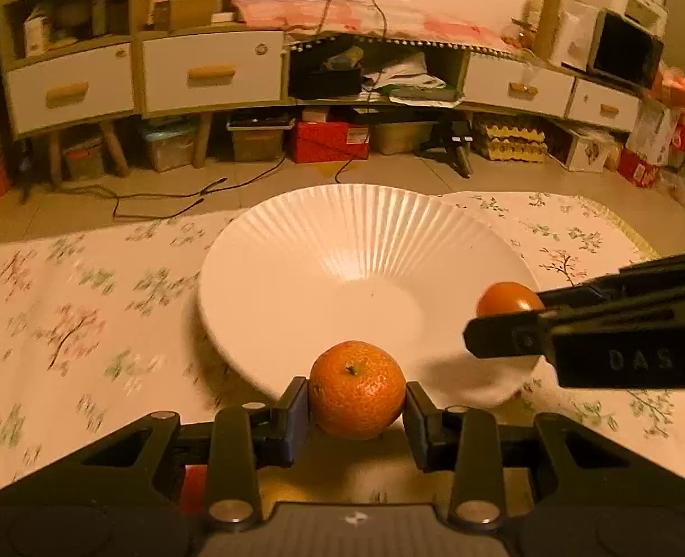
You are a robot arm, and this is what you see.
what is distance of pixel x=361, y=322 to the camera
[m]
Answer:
The camera is 0.267 m from pixel x=361, y=322.
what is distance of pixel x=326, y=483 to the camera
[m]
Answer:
The camera is 0.187 m from pixel x=326, y=483.
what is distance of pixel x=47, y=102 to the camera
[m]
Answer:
The camera is 0.820 m from pixel x=47, y=102.
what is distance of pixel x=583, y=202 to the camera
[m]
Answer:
The camera is 0.466 m from pixel x=583, y=202.
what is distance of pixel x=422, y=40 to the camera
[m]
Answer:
The camera is 1.032 m from pixel x=422, y=40.
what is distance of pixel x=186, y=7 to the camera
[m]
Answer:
The camera is 0.822 m from pixel x=186, y=7.
